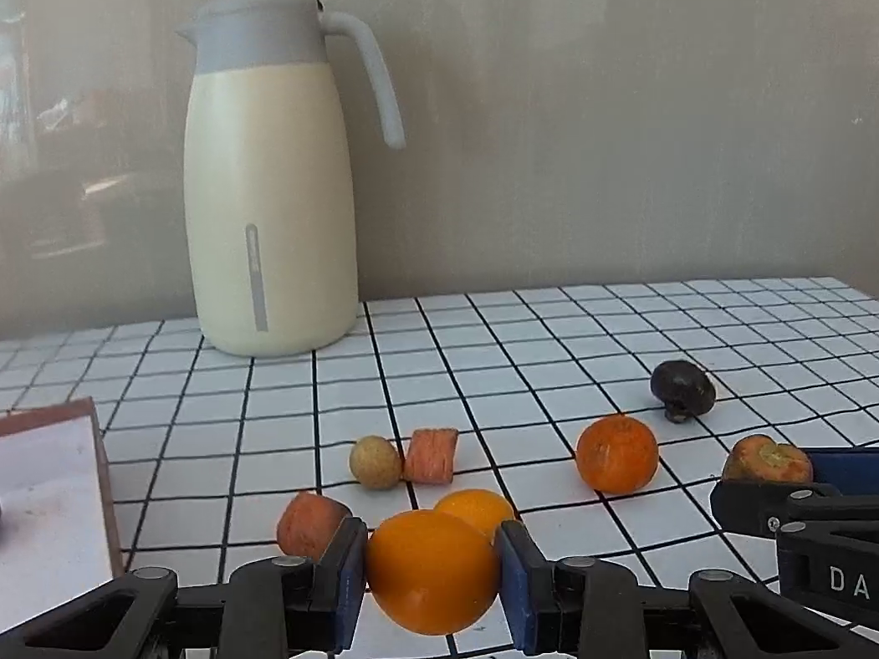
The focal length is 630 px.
Which side of the image would the dark fruit located at <682, 385> move toward on its way to the small orange fruit located at <431, 567>, the left or the right?
1. right 2. left
-> 2.
Direction in the image for moving the cream thermos jug to the small yellow-green fruit located at <375, 462>? Select up or down.
1. up 2. down
-> 2.
Depth relative to the camera, the small orange fruit located at <431, 567> vs the dark fruit located at <682, 385>: closer or farther?
1. farther 2. closer
-> 2.
So in this shot, is the dark fruit located at <682, 385> right or left of the cream thermos jug?
1. right 2. left
-> 1.
To land on the small orange fruit located at <431, 567>, should the cream thermos jug move up or down on screen?
1. up 2. down
-> 2.
Across the image, toward the dark fruit located at <682, 385>, which way does the small yellow-green fruit located at <375, 462> need to go? Left or right?
1. left 2. right
-> 2.
Is the gripper opening of 4.8 cm wide enough to fit around the small yellow-green fruit located at <375, 462>?
1. No 2. Yes
-> 2.
